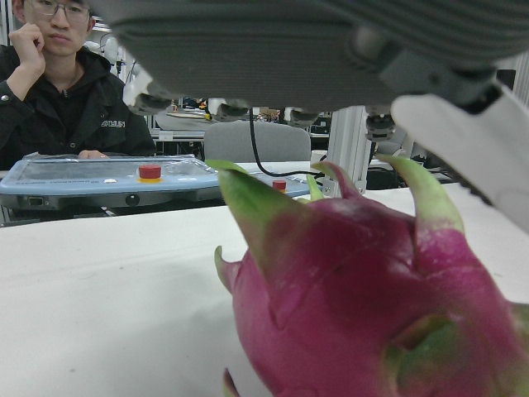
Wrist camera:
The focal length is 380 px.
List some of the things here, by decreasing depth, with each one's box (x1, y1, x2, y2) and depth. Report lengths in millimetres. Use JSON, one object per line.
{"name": "red emergency stop button", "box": [139, 165, 161, 179], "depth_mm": 502}
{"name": "blue control panel", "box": [0, 155, 308, 210], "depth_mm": 464}
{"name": "pink dragon fruit", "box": [211, 158, 529, 397], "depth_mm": 125}

